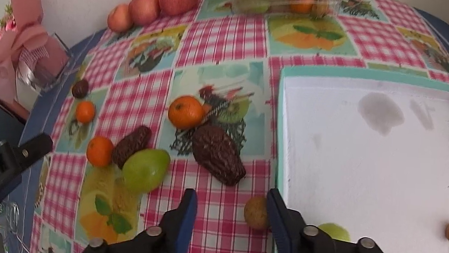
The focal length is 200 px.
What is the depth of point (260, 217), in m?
0.134
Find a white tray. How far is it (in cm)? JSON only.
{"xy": [376, 72], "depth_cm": 15.3}
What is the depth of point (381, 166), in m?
0.142
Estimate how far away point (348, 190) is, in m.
0.143
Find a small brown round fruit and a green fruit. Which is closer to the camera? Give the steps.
Small brown round fruit: pixel (256, 212), depth ≈ 13.6 cm
Green fruit: pixel (335, 232), depth ≈ 10.9 cm
Comparison: 10.9 < 13.6
Closer: green fruit
